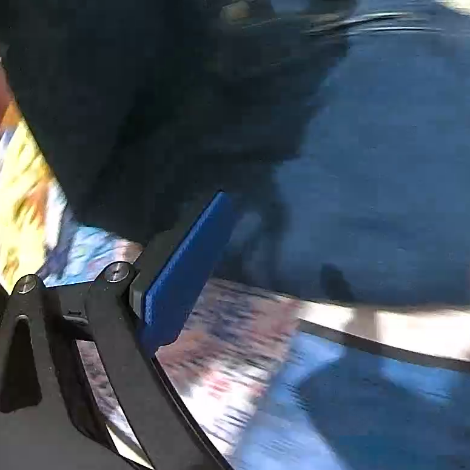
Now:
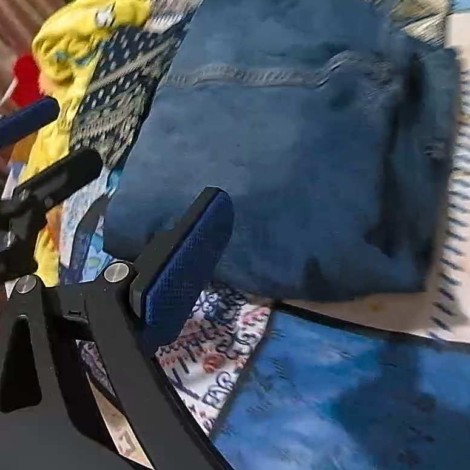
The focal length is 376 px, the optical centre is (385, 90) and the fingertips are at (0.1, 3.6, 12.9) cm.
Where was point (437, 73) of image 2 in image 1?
out of view
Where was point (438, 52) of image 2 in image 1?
out of view
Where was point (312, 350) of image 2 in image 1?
[338, 377]
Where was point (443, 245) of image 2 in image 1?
out of view
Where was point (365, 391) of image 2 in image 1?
[400, 423]
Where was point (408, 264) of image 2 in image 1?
[447, 275]
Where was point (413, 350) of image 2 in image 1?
[453, 376]
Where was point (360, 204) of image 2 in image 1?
[389, 203]
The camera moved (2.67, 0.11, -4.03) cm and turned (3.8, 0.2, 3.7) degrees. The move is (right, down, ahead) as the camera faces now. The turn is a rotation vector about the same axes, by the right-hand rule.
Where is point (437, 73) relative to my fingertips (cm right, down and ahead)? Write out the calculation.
Same point in image 1: out of view, so can't triangulate
Estimated depth ≈ 30.2 cm
Right of the camera = (x - centre x) × depth / focal length = (437 - 385) × 30.2 / 376 = 4.2 cm
Down from the camera = (y - centre y) × depth / focal length = (73 - 90) × 30.2 / 376 = -1.4 cm
From the fingertips = (right, down, depth) - fingertips = (4.2, -1.4, 30.2) - (0.1, 3.6, 12.9) = (4.1, -5.0, 17.3) cm
Would the fingertips close on that exact spot? no
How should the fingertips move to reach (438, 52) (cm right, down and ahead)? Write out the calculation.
Same point in image 1: out of view, so can't triangulate
Estimated depth ≈ 31.0 cm
Right of the camera = (x - centre x) × depth / focal length = (438 - 385) × 31.0 / 376 = 4.4 cm
Down from the camera = (y - centre y) × depth / focal length = (52 - 90) × 31.0 / 376 = -3.1 cm
From the fingertips = (right, down, depth) - fingertips = (4.4, -3.1, 31.0) - (0.1, 3.6, 12.9) = (4.3, -6.7, 18.1) cm
Would the fingertips close on that exact spot? no
